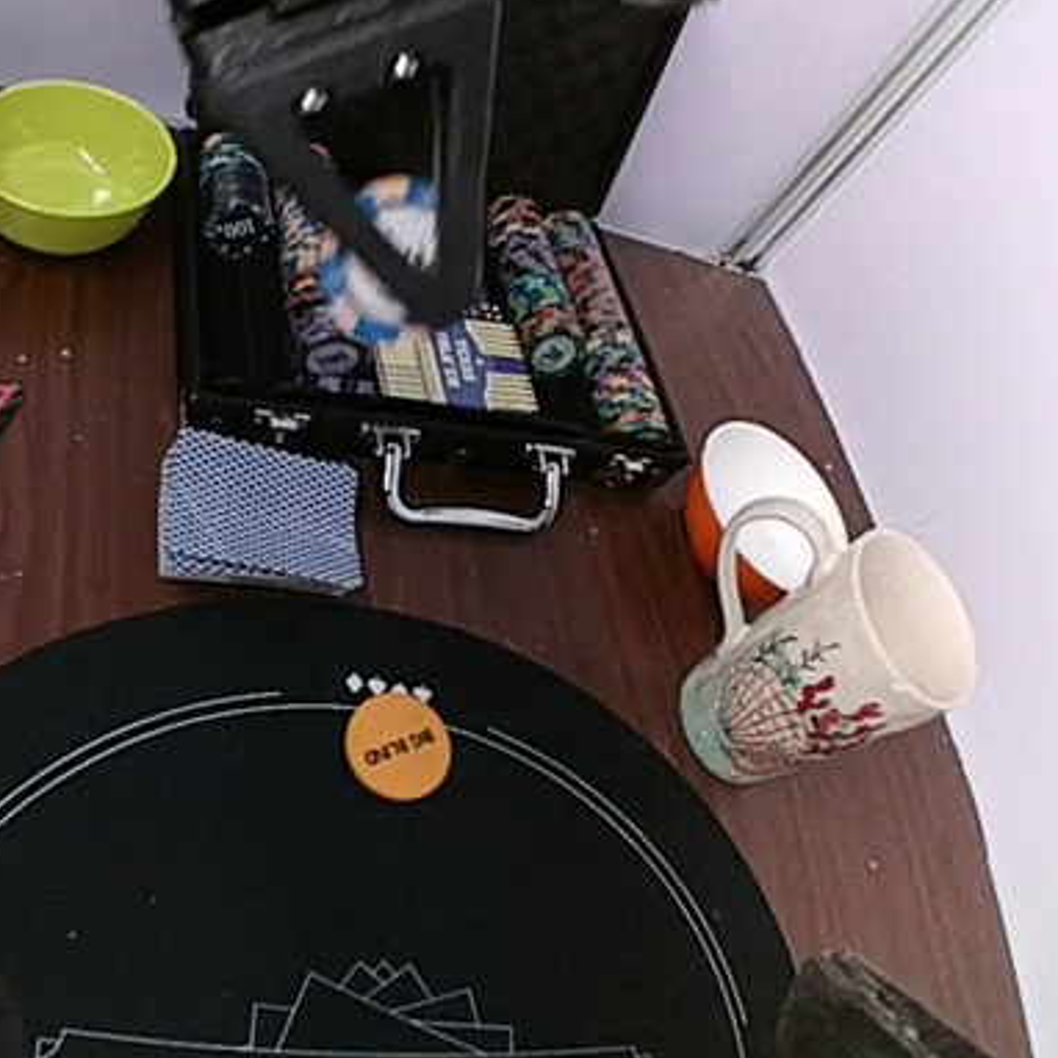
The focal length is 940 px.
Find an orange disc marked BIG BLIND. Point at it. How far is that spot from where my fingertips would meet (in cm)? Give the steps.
Where the fingertips would meet: at (405, 1031), depth ≈ 9.2 cm
Orange disc marked BIG BLIND: at (397, 740), depth ≈ 39.9 cm
Forward = object depth - fingertip depth = 39.9 - 9.2 = 30.7 cm
Right of the fingertips ≈ 0.2 cm
Down from the fingertips ≈ 3.8 cm
Straight-line distance = sqrt(forward^2 + right^2 + down^2) = sqrt(30.7^2 + 0.2^2 + 3.8^2) = 30.9 cm
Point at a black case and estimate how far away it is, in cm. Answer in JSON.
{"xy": [583, 54], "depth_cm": 55.7}
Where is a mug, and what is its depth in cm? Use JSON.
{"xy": [865, 655], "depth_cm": 36.6}
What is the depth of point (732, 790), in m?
0.47
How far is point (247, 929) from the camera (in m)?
0.34
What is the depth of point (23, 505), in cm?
38.7
